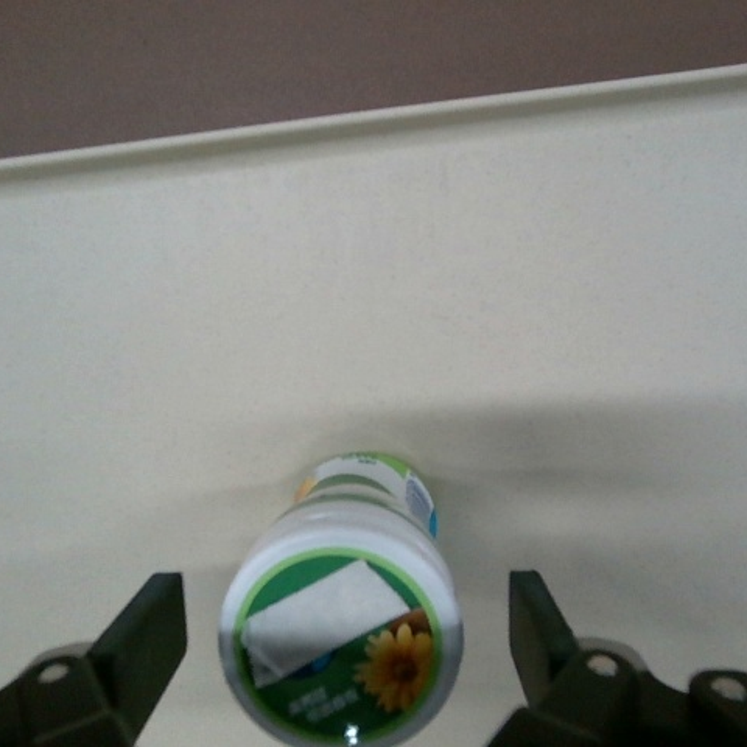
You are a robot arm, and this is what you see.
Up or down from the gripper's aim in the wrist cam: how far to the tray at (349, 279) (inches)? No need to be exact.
up 3 inches
